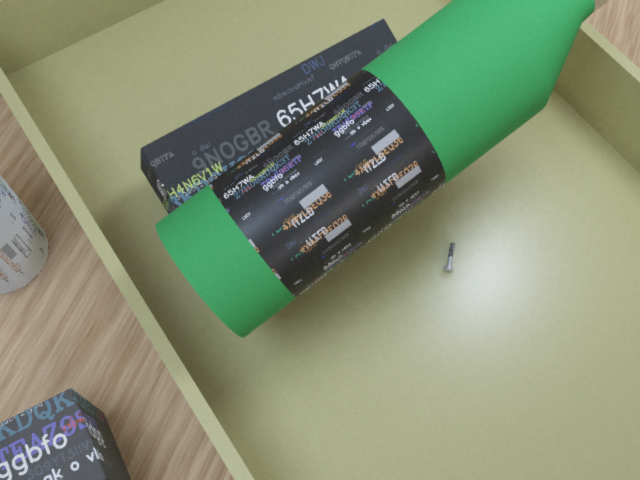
the depth at the surface at <331, 275>?

about 20.4 in

The surface at <233, 57> — depth?

about 23.9 in

Estimate the real-world distance between the surface at <324, 9> and the surface at <409, 86>.

about 10.9 in

Please report how much more distance separates the camera from the surface at <298, 307> than from the surface at <409, 86>.

about 4.6 in

Find the real distance, not the image one, between the surface at <298, 307> and the surface at <322, 392>.

about 2.6 in

